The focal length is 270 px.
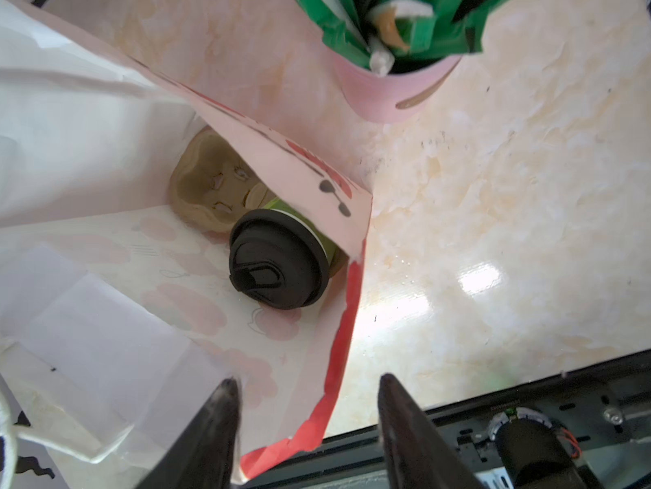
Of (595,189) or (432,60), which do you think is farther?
(595,189)

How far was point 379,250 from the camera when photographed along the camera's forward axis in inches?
13.36

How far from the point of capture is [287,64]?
0.308 m

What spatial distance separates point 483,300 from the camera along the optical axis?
1.085 ft

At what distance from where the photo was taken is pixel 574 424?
1.068 ft

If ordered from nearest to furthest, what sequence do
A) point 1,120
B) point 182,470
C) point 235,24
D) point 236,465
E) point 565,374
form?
point 182,470, point 236,465, point 1,120, point 235,24, point 565,374

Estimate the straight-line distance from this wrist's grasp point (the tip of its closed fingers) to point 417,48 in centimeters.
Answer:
12.7

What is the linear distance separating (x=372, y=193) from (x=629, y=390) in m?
0.336

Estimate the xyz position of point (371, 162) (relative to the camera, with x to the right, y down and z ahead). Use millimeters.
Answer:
(52, -90, 317)

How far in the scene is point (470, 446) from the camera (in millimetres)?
354

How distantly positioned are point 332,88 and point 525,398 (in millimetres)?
405

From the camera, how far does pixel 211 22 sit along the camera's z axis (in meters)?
0.313

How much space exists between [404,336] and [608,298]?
0.209 metres

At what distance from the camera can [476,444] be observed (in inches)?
13.87

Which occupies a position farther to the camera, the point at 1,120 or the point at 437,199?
the point at 437,199

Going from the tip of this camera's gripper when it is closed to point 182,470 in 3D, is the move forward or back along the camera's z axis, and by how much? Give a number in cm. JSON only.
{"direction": "back", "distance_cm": 3.7}

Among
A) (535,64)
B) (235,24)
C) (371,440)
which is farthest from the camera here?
(371,440)

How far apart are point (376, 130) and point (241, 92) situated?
171mm

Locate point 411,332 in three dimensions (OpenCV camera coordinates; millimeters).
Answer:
(106, 102, 355)

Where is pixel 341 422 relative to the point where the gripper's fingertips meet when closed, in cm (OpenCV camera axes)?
(2.8, 19.2, 31.0)

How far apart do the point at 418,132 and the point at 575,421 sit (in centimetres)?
34.1

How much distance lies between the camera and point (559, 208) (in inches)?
11.64

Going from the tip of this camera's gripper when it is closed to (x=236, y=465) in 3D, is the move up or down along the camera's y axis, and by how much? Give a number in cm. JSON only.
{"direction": "down", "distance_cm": 3.2}

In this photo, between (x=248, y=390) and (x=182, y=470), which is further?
(x=248, y=390)

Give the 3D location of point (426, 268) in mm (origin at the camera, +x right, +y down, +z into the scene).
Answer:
(118, 26, 334)

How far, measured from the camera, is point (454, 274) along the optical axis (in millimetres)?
330

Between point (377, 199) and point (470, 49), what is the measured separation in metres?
0.209
